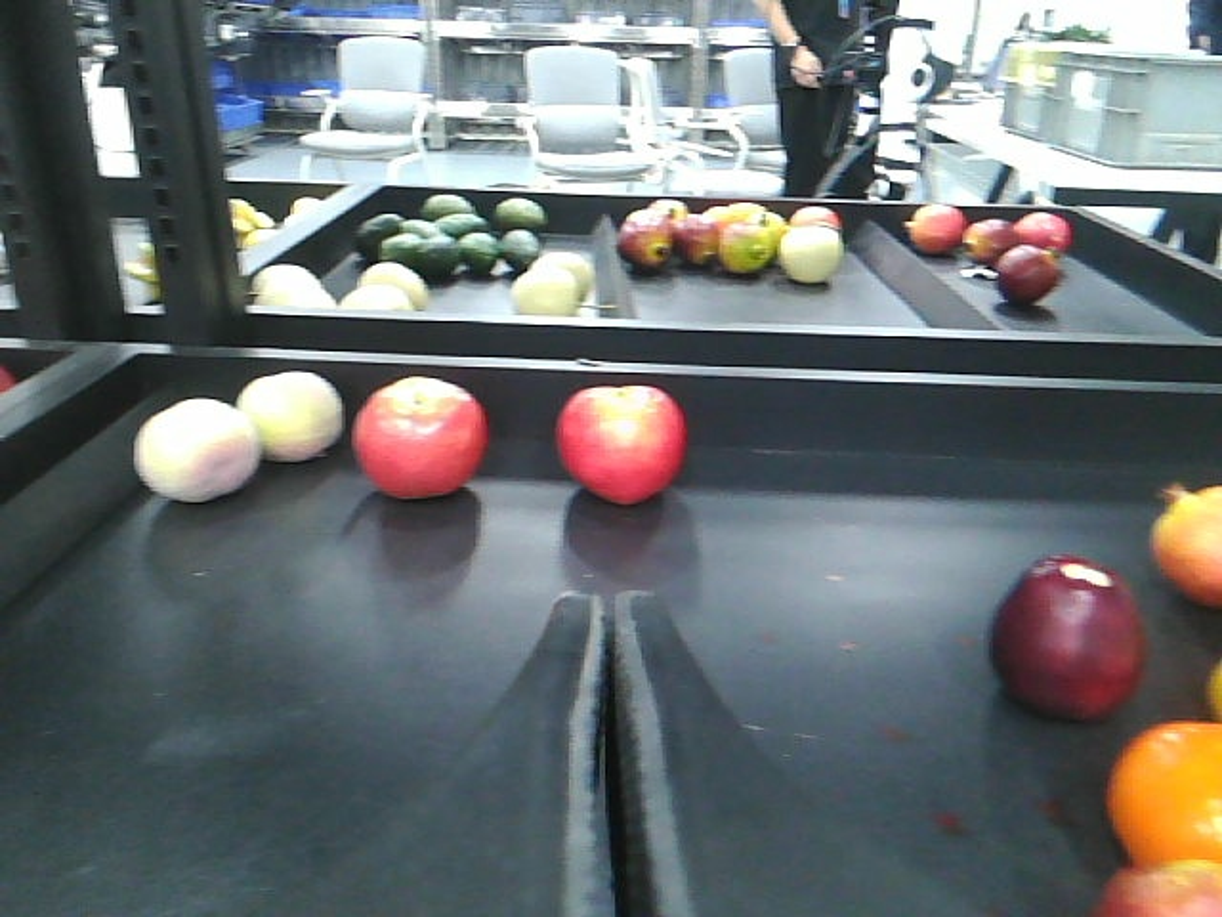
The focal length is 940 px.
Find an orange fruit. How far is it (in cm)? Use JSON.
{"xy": [1186, 535], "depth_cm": 60.8}
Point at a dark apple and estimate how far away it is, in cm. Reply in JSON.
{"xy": [621, 434], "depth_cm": 70.3}
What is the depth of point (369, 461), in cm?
70.8
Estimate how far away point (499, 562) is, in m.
0.661
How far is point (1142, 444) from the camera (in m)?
0.825
